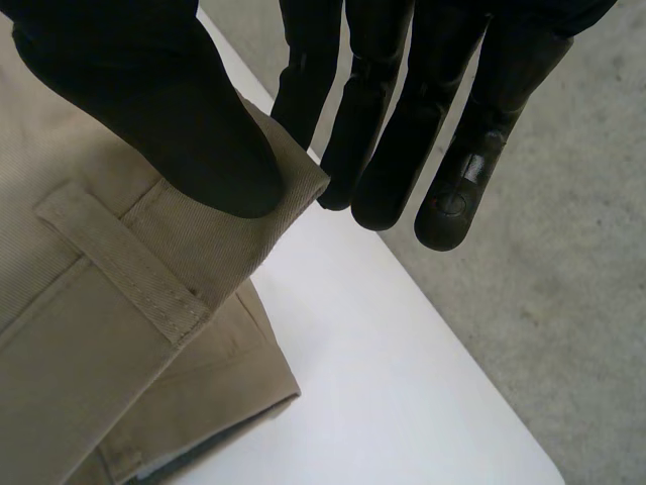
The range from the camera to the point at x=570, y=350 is 57.1 cm.
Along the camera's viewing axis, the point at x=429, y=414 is 42.6 cm out.
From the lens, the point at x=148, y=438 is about 21.3 cm away.
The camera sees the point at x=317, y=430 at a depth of 29.8 cm.
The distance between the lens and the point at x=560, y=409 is 58.5 cm.
